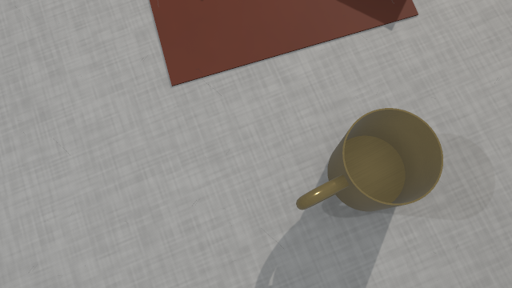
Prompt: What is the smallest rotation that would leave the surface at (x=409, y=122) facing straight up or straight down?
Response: About 90°

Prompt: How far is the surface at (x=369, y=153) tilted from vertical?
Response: About 90°

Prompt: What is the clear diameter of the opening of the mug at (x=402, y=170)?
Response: About 7 cm

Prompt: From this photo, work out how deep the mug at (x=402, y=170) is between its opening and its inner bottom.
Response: About 7 cm

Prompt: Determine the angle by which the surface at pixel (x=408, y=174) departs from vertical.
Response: About 2°

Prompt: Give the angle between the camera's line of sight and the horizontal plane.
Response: About 76°

